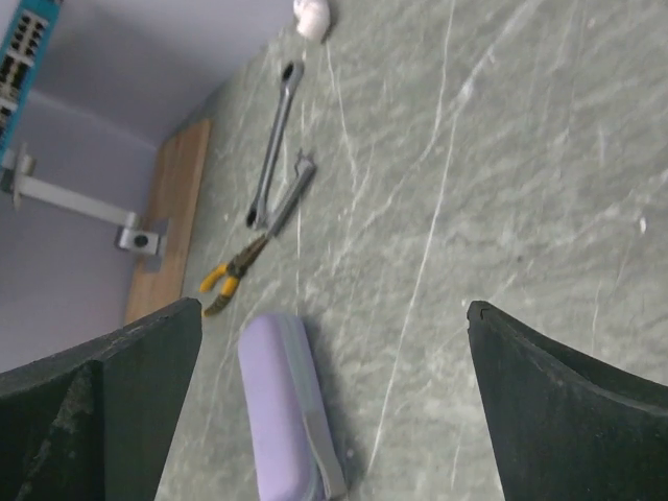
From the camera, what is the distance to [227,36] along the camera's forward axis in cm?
69.7

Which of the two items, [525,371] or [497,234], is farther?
[497,234]

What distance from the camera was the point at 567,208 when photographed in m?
0.297

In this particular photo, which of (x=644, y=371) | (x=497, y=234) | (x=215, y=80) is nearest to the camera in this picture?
(x=644, y=371)

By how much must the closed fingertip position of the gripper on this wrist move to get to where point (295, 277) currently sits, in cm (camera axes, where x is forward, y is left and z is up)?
(36.4, 4.2, -1.2)

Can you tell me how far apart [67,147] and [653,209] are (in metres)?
0.949

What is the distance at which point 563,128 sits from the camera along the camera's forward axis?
30.9 centimetres

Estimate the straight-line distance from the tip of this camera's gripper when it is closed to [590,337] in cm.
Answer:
20.1

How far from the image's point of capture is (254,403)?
428 millimetres

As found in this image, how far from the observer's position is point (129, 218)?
80.2cm

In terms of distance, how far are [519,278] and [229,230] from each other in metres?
0.450

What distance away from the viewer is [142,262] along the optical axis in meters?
0.875

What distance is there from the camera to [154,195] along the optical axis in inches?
35.84

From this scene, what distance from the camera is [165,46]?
2.371 ft

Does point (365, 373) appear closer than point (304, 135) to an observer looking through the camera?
Yes

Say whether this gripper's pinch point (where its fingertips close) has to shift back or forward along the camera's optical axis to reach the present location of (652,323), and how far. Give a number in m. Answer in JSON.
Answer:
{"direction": "forward", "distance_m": 0.097}

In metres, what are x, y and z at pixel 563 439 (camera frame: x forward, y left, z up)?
(0.080, -0.041, -0.034)

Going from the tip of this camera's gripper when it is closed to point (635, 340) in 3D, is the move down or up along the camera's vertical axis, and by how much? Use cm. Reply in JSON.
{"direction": "down", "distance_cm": 3.4}

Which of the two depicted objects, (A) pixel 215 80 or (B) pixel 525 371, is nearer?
(B) pixel 525 371

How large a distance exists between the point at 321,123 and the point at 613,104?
0.323 meters

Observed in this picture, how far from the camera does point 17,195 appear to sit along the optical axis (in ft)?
2.191

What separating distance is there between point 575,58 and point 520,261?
149mm

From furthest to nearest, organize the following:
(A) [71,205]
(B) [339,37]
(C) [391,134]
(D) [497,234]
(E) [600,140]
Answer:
(A) [71,205] → (B) [339,37] → (C) [391,134] → (D) [497,234] → (E) [600,140]

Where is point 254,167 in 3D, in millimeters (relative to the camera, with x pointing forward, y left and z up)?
(643, 112, 117)

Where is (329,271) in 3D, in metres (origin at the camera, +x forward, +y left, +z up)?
(0.472, 0.005, -0.022)

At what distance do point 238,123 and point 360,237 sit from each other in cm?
37.0

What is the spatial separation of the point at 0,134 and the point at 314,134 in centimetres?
39.5
